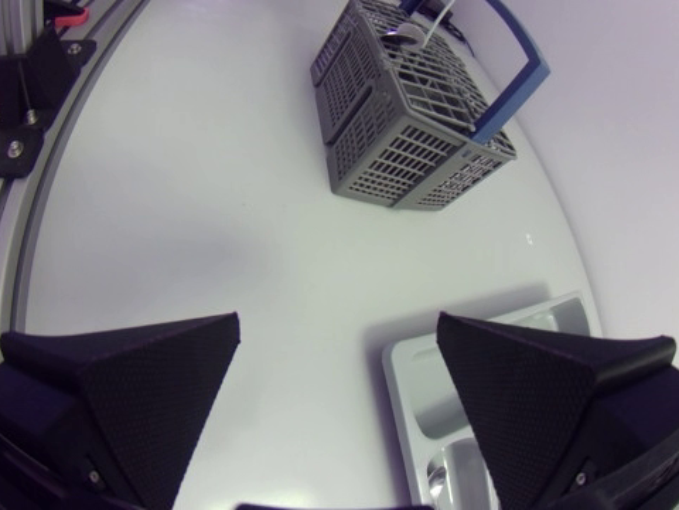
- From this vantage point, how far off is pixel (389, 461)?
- 21.6 cm.
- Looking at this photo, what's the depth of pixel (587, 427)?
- 3.6 cm.
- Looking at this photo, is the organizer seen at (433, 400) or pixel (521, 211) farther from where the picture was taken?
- Pixel (521, 211).
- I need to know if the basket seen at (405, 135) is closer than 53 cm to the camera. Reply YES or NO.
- YES.
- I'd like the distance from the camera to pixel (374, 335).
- 25.8 cm.
